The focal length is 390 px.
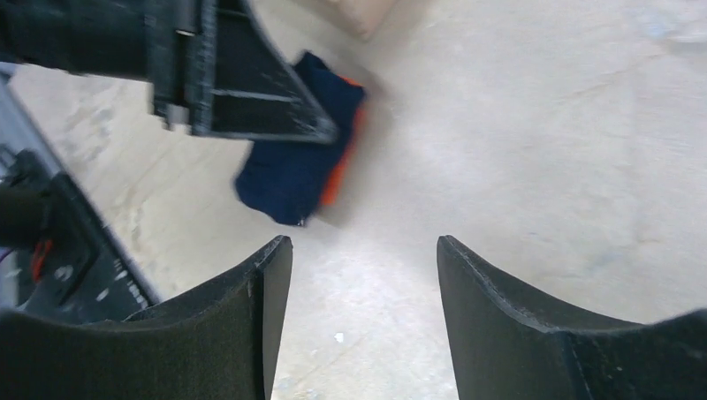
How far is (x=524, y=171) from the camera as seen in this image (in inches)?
8.64

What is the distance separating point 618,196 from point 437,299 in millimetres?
114

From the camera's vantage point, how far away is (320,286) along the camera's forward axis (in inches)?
10.57

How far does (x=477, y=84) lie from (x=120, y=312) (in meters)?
0.36

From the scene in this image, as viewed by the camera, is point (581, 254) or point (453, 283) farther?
point (581, 254)

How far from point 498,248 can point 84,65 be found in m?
0.23

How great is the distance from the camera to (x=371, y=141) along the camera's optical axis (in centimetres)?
26.8

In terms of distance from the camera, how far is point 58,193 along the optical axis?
0.42 meters

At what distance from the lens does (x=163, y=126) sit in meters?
0.37

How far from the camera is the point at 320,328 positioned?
0.26 meters

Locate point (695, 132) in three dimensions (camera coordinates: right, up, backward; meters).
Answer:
(0.173, 0.034, -0.185)

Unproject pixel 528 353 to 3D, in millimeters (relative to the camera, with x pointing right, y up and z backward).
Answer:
(30, -26, -64)

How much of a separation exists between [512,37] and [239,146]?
22.0 cm

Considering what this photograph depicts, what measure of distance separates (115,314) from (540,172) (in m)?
0.37

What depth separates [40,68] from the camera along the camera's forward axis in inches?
19.76

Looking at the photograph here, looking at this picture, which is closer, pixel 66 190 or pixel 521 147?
pixel 521 147

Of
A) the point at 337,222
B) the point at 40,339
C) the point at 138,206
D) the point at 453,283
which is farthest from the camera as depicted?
the point at 138,206

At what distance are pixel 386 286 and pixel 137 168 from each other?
0.28 metres

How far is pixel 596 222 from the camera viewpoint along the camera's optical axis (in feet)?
0.65

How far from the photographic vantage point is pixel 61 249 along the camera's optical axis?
397 millimetres

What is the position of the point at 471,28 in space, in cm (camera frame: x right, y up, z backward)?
(7.7, 11.2, -24.9)

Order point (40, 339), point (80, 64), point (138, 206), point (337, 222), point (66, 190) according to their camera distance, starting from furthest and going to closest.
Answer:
point (66, 190), point (138, 206), point (337, 222), point (80, 64), point (40, 339)

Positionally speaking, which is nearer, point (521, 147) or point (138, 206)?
point (521, 147)
